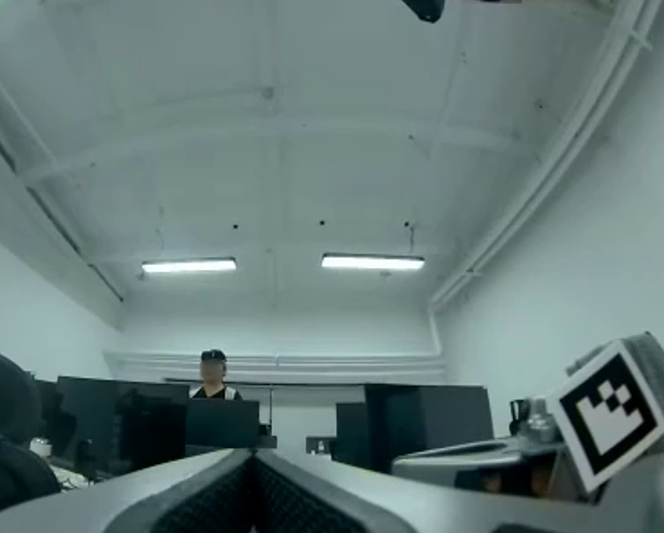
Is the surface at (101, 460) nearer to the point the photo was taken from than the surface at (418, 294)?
Yes.
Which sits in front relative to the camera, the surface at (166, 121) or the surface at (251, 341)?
The surface at (166, 121).
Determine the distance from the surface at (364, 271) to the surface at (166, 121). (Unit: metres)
3.05 m.
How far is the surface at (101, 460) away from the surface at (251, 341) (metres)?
3.27 m.
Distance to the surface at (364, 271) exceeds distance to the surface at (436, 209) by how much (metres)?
0.70 m.
